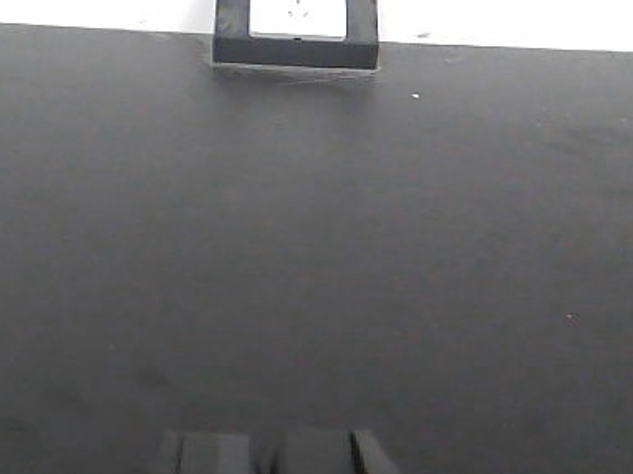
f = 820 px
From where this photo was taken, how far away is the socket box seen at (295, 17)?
73.5 centimetres
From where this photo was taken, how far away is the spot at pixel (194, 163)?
54.6 centimetres
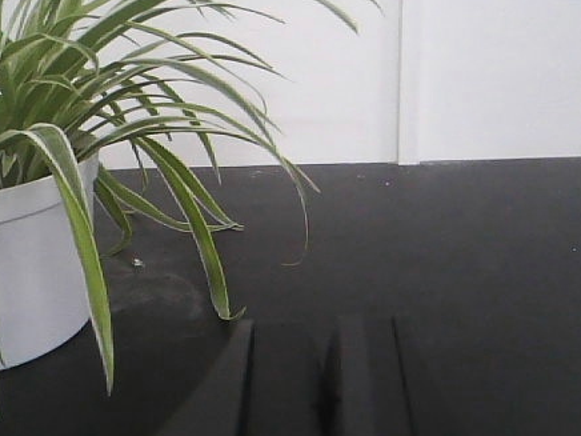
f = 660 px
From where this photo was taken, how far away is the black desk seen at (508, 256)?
57.7 centimetres
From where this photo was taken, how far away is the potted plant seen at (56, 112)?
41.5 centimetres
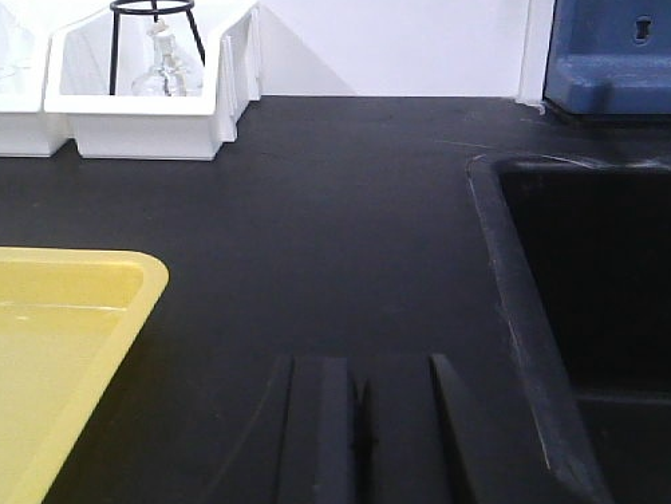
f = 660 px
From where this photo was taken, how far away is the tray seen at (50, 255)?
42.6 centimetres
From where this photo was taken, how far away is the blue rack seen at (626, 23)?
71.7 centimetres
